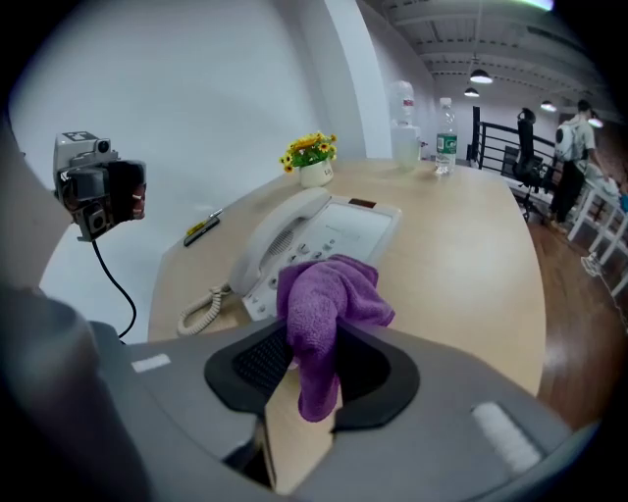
Compute the norm of the vector from the desk phone at pixel <324, 230> to the purple cloth at pixel <329, 295>. Reply in plain English.
The 3D distance between the desk phone at pixel <324, 230> and the purple cloth at pixel <329, 295> comes to 10.5cm.
Estimate depth: the desk phone at pixel <324, 230>. Reply in plain English.
The distance between the lens and the desk phone at pixel <324, 230> is 19.2cm.
How far away from the viewer does the purple cloth at pixel <329, 295> sit? Reply in plain English.
The distance from the camera to the purple cloth at pixel <329, 295> is 10.4cm.
At what distance from the camera does the handset at pixel <267, 227> appear? Reply in plain English.
Relative to the camera, the handset at pixel <267, 227> sits at a depth of 18.9cm.
How far away from the viewer does the surface at <344, 230> sit? Reply in plain English.
The surface at <344, 230> sits 17.6cm from the camera.
Is the surface at <179, 291> further away from the camera than the surface at <247, 136>?
No.
the camera and the surface at <274, 241> less than 50cm apart?
Yes.
Need depth of the surface at <418, 357> from the camera. Reply in plain English.
The camera sees the surface at <418, 357> at a depth of 4.7cm.
